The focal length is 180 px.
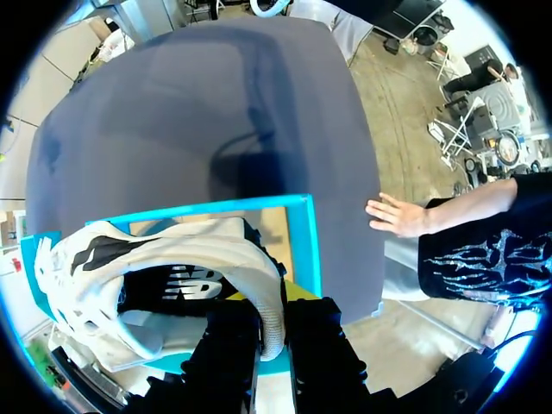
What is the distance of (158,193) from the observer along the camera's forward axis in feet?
1.083

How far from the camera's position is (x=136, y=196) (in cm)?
32.3

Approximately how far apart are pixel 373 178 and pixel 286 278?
12.00 inches

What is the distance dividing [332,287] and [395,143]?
1.476 meters

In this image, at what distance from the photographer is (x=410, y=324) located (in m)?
1.363

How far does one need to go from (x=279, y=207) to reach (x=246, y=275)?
270 millimetres

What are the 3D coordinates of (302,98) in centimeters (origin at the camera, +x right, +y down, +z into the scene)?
(6.4, -26.1, 36.3)

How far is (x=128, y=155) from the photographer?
0.317 meters

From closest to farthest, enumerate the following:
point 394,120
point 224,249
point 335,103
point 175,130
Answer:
point 224,249
point 175,130
point 335,103
point 394,120

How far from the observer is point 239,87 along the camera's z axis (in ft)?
1.133

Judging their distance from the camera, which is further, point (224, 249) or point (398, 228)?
point (398, 228)

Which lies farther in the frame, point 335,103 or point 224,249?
point 335,103

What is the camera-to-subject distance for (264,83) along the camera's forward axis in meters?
0.352

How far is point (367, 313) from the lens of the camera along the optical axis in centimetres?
39.4

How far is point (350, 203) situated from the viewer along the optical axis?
378mm

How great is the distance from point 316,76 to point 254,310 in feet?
1.648

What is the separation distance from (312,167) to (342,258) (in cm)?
20.9

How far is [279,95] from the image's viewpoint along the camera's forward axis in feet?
1.170

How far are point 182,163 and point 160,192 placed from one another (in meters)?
0.078

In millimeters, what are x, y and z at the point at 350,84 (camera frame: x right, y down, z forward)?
(208, -349, 380)

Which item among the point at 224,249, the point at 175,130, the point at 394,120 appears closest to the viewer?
the point at 224,249

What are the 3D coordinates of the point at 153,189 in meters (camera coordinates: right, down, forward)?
(-0.259, -0.047, 0.329)

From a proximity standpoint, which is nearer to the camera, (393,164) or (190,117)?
(190,117)
